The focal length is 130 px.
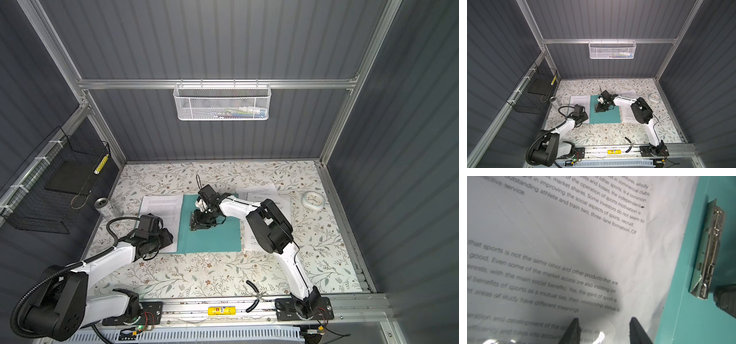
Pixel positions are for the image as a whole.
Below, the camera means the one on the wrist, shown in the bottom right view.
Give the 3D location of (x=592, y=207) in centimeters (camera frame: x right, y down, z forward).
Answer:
(-0.7, -3.8, 10.0)

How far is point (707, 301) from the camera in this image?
14.5cm

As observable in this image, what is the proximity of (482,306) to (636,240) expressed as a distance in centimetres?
11.5

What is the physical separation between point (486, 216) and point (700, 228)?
18.6 cm

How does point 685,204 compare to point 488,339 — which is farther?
point 685,204

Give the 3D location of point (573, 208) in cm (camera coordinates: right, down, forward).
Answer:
(-2.1, -3.6, 9.6)

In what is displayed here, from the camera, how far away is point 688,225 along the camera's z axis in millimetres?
130

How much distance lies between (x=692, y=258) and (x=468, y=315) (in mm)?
185

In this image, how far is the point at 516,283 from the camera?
88 millimetres

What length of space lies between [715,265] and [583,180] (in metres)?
0.154

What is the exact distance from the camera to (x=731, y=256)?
0.154 m

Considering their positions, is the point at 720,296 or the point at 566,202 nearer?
the point at 566,202

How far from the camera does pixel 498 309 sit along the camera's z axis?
87 mm

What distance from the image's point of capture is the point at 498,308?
8.7cm

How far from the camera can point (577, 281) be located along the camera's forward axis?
101 mm

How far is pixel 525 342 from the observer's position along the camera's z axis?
94 millimetres

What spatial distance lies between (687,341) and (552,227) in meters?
0.166

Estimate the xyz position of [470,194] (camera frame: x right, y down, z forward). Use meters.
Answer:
(-0.077, -0.036, 0.077)

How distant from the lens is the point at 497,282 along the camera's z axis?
0.085 meters

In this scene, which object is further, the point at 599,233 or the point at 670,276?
the point at 670,276

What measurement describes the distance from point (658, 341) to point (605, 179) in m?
0.144
